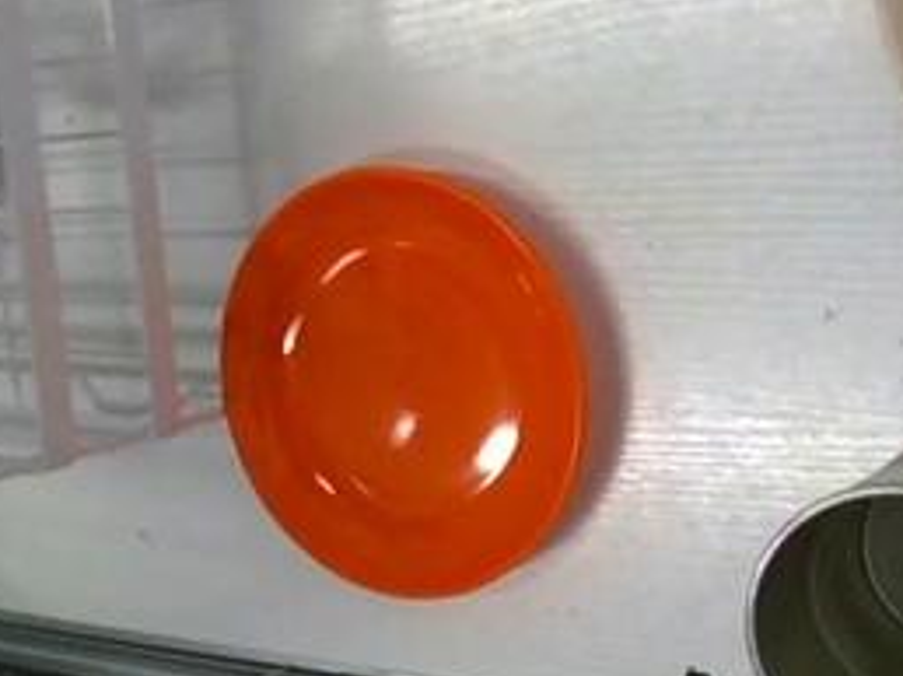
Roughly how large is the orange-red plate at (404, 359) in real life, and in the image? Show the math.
Real span ~ 14.8 cm
Opposite edges: (404, 169), (404, 593)
Apparent span = 593 - 169 = 424 px
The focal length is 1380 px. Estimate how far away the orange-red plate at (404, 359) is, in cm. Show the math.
Distance from the camera = focal length * real span / apparent span = 1380 * 14.8 / 424 = 48.2 cm
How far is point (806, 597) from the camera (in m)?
0.380
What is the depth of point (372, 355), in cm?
49.1
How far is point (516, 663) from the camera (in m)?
0.502
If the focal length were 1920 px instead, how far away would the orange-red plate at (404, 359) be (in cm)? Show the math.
Distance from the camera = focal length * real span / apparent span = 1920 * 14.8 / 424 = 67.0 cm
